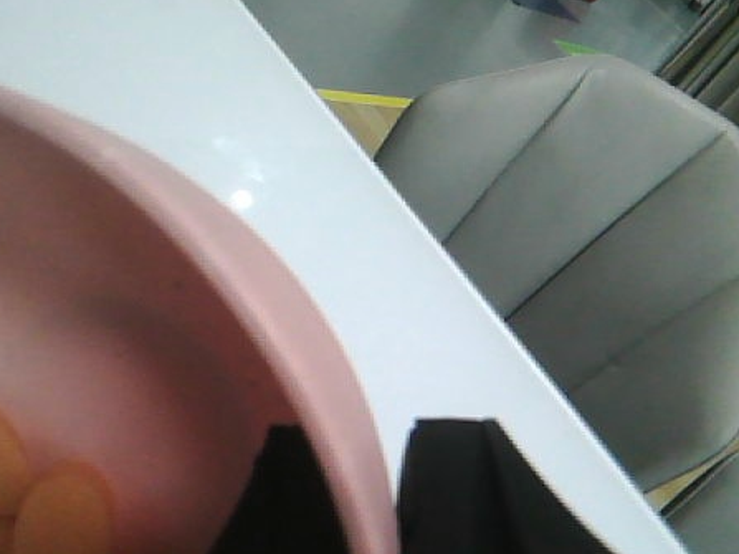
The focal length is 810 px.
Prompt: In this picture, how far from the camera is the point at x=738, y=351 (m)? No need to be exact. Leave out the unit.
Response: 0.78

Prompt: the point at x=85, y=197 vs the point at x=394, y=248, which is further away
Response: point at x=394, y=248

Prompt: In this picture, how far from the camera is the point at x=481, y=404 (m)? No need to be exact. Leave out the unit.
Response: 0.58

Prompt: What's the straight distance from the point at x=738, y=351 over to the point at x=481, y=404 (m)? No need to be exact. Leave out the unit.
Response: 0.34

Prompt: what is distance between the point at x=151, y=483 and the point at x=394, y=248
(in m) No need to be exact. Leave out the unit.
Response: 0.51

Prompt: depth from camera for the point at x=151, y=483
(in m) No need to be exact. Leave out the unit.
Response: 0.16

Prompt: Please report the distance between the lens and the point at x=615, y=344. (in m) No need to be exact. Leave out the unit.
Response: 0.88

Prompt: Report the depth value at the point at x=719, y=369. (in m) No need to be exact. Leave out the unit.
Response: 0.78

